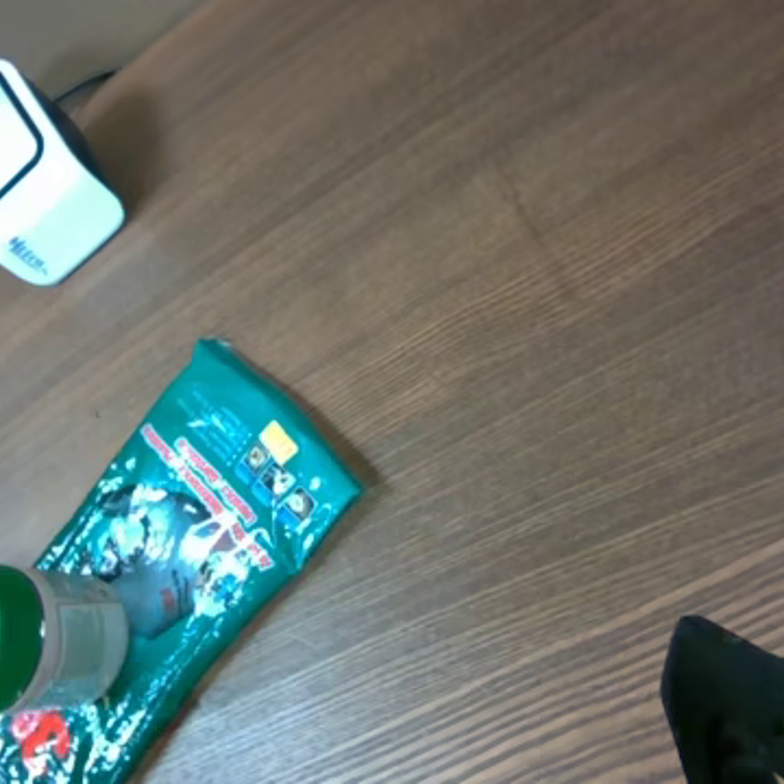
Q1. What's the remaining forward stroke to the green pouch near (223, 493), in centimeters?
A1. 22.9 centimeters

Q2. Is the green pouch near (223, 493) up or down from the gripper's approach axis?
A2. down

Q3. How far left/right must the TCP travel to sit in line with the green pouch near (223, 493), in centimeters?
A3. 5.2 centimeters left

